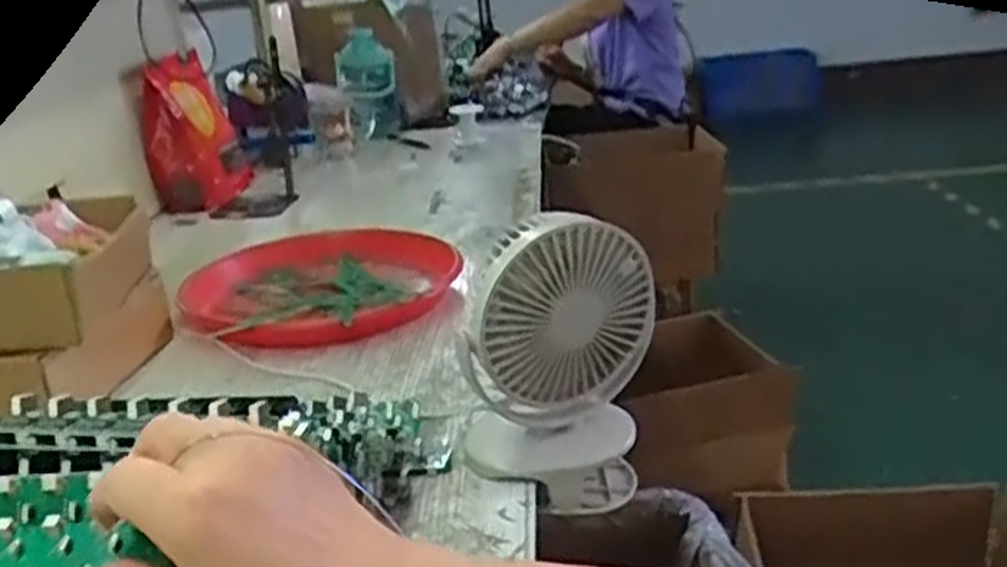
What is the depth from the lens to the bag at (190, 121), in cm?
144.3
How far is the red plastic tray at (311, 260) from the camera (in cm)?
100.4
